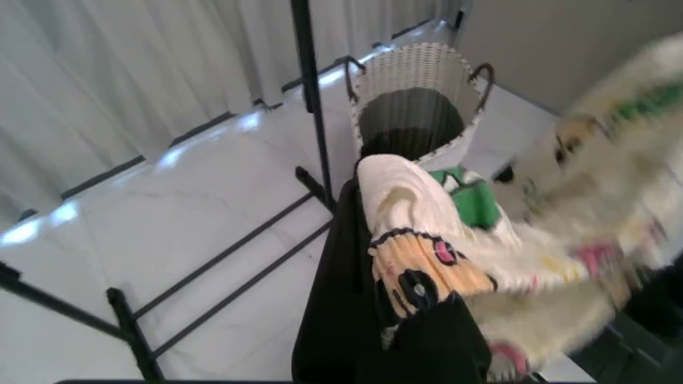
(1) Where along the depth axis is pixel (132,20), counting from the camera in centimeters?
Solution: about 111.2 cm
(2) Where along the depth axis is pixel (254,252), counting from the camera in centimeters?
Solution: about 114.3 cm
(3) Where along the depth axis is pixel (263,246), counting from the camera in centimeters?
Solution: about 115.3 cm
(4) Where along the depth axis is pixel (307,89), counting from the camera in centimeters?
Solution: about 81.1 cm
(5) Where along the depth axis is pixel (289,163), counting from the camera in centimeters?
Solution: about 137.2 cm
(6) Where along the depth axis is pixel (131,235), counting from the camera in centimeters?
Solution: about 120.3 cm
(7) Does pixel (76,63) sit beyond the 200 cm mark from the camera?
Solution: no
